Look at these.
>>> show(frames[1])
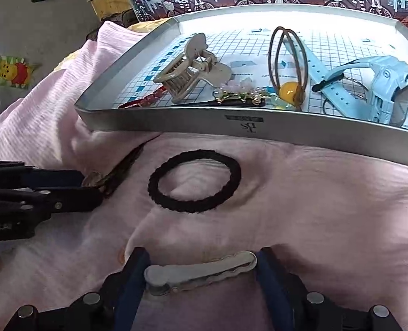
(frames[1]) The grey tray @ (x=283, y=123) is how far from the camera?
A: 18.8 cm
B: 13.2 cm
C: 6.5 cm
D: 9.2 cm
B
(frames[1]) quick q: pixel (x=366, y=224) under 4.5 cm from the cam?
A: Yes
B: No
B
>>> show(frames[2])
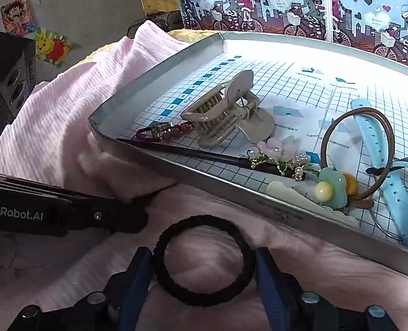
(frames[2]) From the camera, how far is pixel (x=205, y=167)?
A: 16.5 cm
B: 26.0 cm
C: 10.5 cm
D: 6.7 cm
A
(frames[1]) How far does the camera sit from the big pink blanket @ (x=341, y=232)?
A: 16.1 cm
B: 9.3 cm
B
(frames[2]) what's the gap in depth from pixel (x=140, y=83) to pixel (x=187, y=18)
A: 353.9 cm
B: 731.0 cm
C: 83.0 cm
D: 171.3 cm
C
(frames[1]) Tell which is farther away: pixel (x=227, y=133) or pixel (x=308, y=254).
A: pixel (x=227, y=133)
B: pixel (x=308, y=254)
A
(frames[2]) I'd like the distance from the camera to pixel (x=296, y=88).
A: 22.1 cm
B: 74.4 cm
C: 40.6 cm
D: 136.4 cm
A
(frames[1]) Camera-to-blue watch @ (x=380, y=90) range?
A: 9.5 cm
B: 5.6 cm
A
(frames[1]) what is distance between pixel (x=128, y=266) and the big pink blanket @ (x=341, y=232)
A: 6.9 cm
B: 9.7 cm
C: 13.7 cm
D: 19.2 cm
B
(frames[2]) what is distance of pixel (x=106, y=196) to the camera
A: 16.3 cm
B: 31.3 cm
A
